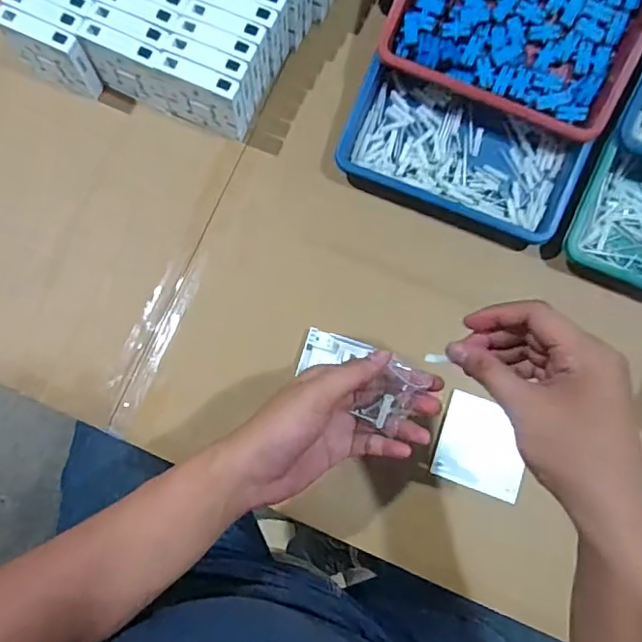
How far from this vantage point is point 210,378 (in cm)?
58.2

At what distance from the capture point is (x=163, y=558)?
1.187ft

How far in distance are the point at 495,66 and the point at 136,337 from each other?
460 millimetres

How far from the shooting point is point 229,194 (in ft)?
1.919

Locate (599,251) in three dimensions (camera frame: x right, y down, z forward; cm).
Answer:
(29.2, -7.4, 57.4)

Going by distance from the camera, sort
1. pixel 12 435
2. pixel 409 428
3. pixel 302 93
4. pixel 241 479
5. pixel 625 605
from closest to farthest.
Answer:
pixel 625 605 → pixel 241 479 → pixel 409 428 → pixel 302 93 → pixel 12 435

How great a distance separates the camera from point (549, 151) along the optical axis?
1.873 ft

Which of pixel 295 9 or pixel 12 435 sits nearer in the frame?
pixel 295 9

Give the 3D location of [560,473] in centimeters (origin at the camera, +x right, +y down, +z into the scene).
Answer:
(13.7, 8.8, 31.9)

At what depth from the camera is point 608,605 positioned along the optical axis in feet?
1.022

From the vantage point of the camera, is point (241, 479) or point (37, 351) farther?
point (37, 351)

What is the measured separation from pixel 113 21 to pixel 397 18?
283 millimetres

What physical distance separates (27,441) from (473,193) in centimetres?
113.7

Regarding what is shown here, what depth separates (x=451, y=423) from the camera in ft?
1.787

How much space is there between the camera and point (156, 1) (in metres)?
0.521

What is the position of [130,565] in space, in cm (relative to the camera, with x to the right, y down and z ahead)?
(-12.5, 16.0, 35.4)

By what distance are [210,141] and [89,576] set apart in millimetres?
440

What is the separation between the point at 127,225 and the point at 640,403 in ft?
1.880

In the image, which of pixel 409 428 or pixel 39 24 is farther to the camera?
pixel 39 24

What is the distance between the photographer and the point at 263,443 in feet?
1.199

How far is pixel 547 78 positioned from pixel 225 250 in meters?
0.374

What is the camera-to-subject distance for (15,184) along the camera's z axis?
58.9 centimetres

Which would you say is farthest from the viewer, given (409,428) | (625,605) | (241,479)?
(409,428)
